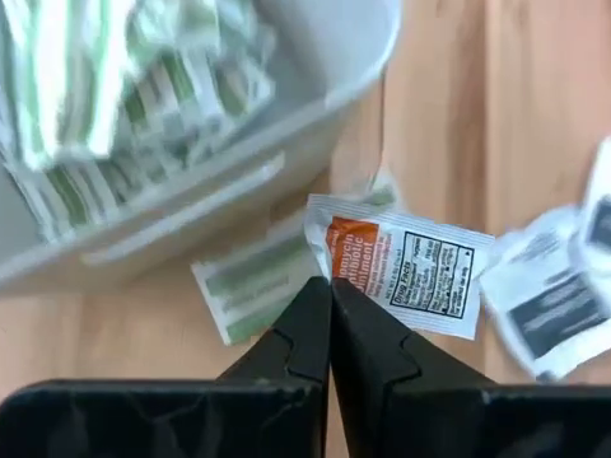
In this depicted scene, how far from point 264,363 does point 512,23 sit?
0.19m

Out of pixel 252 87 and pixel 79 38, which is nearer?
pixel 79 38

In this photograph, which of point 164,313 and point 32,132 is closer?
point 32,132

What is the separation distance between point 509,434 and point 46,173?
0.17m

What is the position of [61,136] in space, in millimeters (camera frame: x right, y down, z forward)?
(-77, -29, 128)

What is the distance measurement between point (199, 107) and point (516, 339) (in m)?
0.14

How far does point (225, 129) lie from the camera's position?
6.12 inches

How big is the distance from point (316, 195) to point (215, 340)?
6.9 cm

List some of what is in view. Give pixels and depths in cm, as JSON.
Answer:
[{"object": "grey bin", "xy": [139, 223], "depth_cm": 9.5}]

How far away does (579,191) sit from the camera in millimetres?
168

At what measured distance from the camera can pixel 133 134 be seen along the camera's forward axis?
0.14m

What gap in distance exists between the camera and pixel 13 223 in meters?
0.15

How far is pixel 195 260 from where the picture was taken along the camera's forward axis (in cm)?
16.1

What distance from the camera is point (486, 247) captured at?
0.530ft

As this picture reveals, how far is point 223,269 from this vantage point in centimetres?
16.0

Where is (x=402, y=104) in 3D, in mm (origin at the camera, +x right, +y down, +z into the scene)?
(41, -52, 176)

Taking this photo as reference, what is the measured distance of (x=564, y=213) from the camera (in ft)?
0.54

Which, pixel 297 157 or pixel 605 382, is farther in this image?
pixel 605 382
